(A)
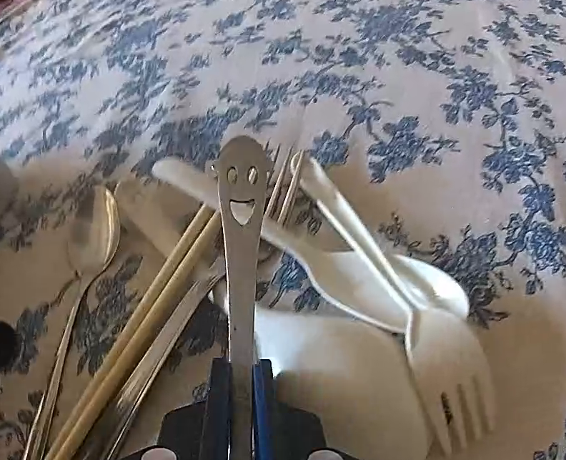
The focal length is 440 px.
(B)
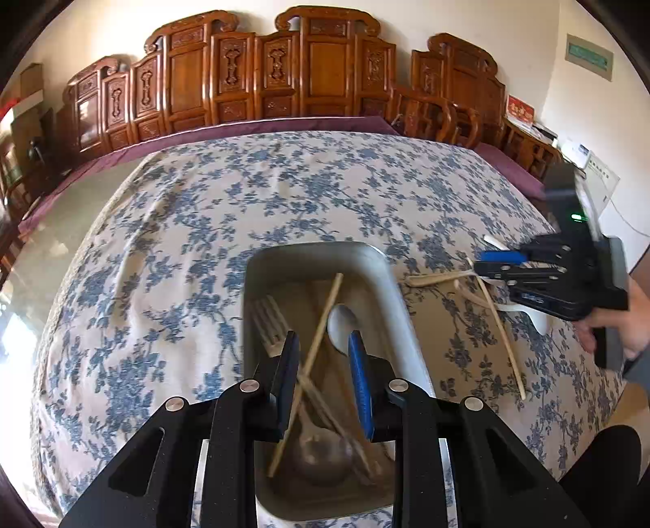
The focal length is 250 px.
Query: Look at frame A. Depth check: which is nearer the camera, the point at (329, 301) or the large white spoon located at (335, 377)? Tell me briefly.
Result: The large white spoon located at (335, 377), it seems.
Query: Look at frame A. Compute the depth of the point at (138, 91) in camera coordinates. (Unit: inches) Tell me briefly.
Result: That's 11.7 inches.
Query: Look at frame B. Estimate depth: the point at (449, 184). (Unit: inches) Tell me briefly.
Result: Looks like 17.3 inches.
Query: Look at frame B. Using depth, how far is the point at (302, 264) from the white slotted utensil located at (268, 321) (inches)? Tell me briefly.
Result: Straight line: 2.5 inches.
